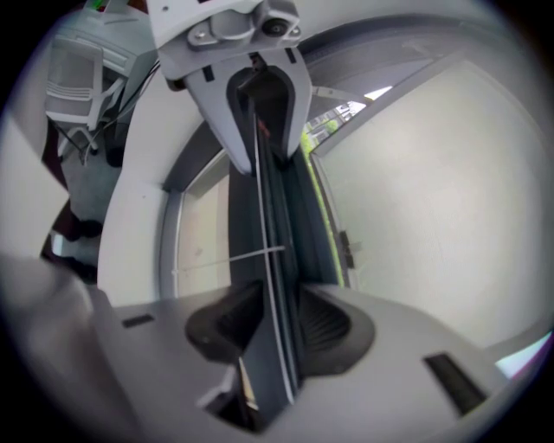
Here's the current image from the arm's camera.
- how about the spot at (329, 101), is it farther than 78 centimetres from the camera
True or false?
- false
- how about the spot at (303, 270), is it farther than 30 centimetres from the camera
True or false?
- false
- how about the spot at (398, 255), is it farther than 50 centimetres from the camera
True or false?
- false
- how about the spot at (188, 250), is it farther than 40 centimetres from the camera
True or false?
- true
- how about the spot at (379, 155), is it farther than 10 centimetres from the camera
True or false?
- true
